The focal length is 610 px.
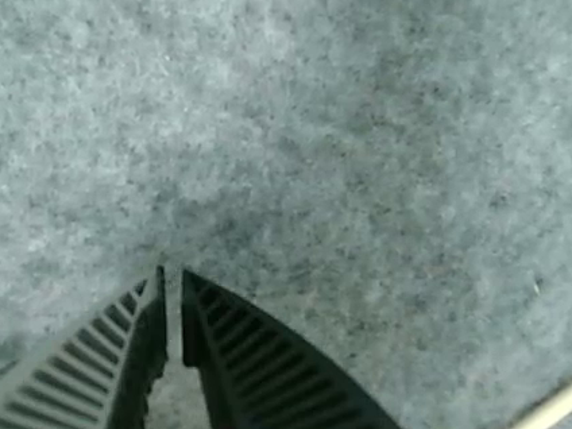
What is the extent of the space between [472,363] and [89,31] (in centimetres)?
12.8

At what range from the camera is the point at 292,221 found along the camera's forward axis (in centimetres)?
14.3

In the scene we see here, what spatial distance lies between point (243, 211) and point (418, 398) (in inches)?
2.89

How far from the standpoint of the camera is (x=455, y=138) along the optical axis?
150mm

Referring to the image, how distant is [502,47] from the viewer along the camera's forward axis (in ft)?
0.48

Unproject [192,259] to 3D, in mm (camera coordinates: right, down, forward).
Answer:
(-21, 10, 137)

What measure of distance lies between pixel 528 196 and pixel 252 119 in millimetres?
75

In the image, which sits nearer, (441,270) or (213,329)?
(213,329)

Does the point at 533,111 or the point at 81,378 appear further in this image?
the point at 533,111

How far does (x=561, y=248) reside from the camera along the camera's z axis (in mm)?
169

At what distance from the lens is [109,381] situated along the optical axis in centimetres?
9.1

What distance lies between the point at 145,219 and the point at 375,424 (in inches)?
2.70

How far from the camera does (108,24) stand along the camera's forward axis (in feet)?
0.38

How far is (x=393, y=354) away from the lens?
163 millimetres

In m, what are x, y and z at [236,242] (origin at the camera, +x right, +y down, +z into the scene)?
(-0.011, 0.006, 0.140)

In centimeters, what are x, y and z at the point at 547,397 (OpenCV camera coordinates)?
(7.2, 5.1, 18.3)

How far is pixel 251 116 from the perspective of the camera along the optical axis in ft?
0.43

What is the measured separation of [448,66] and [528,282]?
0.206 feet

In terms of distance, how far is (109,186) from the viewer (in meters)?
0.13

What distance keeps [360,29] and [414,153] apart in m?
0.03

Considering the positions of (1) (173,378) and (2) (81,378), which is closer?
(2) (81,378)
